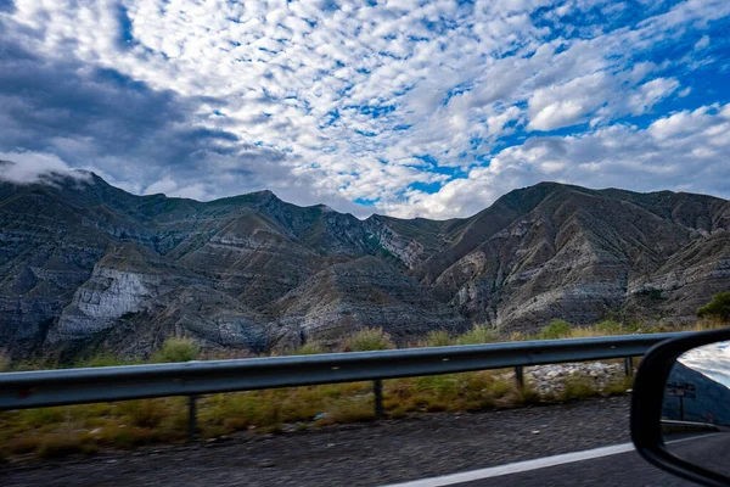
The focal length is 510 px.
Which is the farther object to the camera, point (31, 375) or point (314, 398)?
point (314, 398)

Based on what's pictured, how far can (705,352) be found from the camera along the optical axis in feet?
6.79

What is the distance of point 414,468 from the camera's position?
4098mm

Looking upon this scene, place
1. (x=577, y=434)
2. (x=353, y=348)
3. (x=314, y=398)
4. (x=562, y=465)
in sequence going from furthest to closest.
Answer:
(x=353, y=348) > (x=314, y=398) > (x=577, y=434) > (x=562, y=465)

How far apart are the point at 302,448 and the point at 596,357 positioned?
4.41 meters

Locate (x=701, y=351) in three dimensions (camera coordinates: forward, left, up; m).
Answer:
(2.09, -1.39, -0.44)

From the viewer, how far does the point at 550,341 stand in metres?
6.71

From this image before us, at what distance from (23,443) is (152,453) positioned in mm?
1191

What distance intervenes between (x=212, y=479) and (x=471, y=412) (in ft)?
10.7

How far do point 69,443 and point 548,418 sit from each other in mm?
4929

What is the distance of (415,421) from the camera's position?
18.6 ft

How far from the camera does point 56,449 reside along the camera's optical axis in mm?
4680

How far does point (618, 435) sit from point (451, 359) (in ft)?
6.41

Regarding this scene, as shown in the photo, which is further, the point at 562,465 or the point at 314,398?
the point at 314,398

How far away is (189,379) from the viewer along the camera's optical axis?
5.20 meters

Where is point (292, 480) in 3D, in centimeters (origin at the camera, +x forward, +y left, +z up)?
(393, 56, -183)

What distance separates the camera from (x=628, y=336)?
23.6ft

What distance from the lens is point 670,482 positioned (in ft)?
11.9

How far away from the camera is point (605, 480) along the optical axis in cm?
372

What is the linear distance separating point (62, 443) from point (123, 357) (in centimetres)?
455

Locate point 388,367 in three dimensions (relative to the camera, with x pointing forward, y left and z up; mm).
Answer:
(5934, -278, -1445)

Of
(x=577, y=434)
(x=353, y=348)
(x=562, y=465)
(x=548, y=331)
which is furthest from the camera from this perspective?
(x=548, y=331)

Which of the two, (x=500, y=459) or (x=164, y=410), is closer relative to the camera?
(x=500, y=459)
